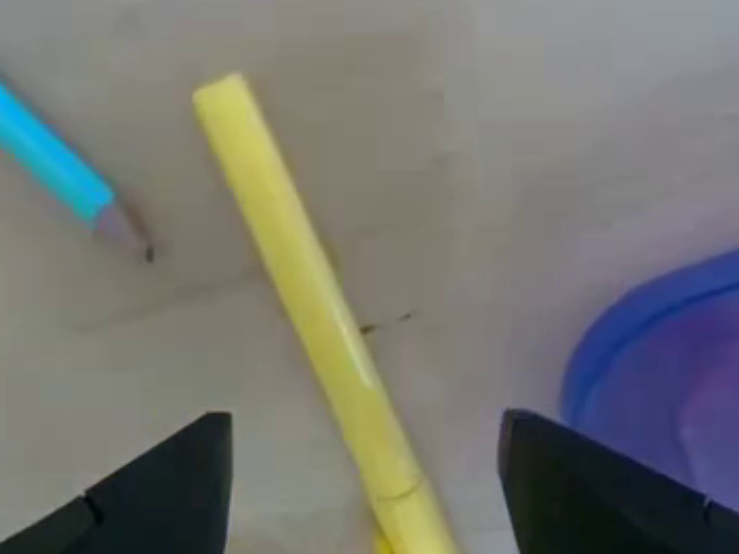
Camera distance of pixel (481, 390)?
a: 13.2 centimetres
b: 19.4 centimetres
a: 13.2 centimetres
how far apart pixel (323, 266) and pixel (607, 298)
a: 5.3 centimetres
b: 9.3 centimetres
a: 5.3 centimetres
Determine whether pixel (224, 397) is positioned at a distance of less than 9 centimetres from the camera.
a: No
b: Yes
a: No
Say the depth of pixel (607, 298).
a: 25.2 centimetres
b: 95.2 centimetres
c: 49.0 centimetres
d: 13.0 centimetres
d: 13.0 centimetres
